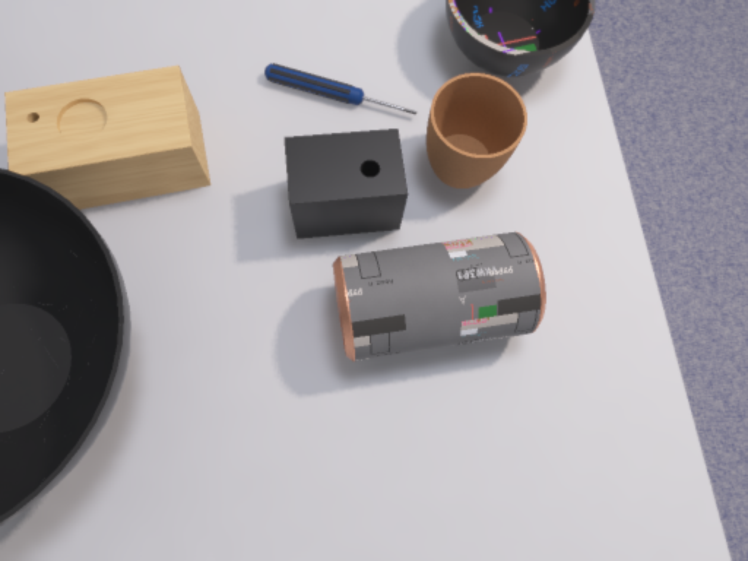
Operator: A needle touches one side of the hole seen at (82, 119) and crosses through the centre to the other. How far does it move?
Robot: ~0.031 metres
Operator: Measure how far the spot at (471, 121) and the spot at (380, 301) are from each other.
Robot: ~0.174 metres
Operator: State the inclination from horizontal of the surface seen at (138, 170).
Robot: ~90°
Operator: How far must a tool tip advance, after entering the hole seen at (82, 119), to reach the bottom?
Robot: ~0.004 metres
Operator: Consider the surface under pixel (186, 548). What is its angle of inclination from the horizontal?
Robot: ~0°
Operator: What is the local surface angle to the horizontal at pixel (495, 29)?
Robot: ~0°
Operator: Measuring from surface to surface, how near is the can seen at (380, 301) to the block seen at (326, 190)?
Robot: ~0.027 metres
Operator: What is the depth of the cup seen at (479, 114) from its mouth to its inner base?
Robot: ~0.058 metres
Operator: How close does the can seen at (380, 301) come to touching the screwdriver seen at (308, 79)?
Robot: ~0.117 metres
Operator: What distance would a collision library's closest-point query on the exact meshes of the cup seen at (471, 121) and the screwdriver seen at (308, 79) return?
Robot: ~0.023 metres
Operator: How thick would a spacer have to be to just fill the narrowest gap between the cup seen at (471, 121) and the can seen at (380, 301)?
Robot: ~0.044 metres
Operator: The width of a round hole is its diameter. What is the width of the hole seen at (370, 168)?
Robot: ~0.013 metres
